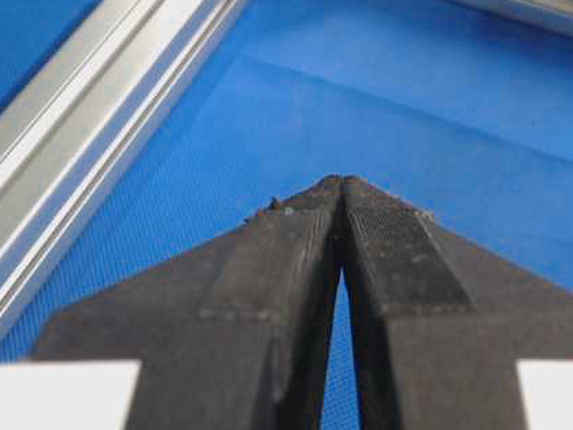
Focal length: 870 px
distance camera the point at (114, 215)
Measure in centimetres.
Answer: 24.8
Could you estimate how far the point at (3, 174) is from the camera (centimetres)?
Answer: 23.8
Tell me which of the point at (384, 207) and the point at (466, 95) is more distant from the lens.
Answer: point at (466, 95)
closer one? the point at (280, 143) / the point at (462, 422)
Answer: point at (462, 422)
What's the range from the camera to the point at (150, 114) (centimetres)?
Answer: 26.1
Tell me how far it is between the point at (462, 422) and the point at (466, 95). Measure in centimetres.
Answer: 22.6
